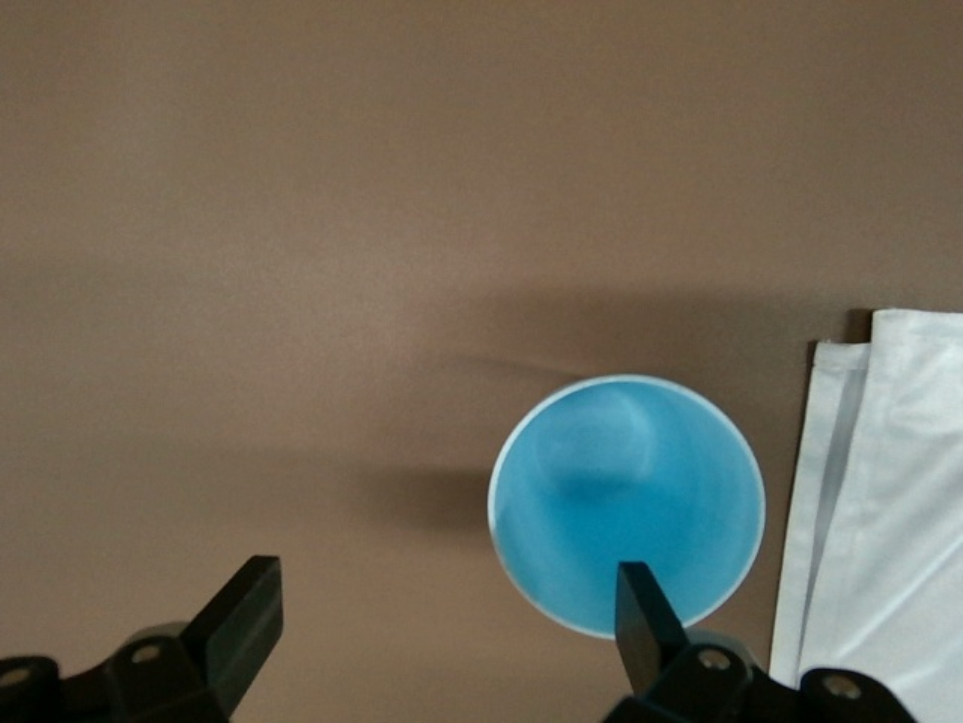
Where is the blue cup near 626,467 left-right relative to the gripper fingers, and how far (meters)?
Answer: 0.069 meters to the right to line up with the blue cup near 626,467.
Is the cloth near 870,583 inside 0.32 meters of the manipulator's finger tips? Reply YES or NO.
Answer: YES.
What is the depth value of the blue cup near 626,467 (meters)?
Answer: 0.244 meters from the camera.
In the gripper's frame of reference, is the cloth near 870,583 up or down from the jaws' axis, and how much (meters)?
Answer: The gripper's vertical error to the cloth near 870,583, expressed in its own frame, is 0.034 meters down.
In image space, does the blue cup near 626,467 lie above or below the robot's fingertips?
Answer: The blue cup near 626,467 appears above the robot's fingertips in the photo.
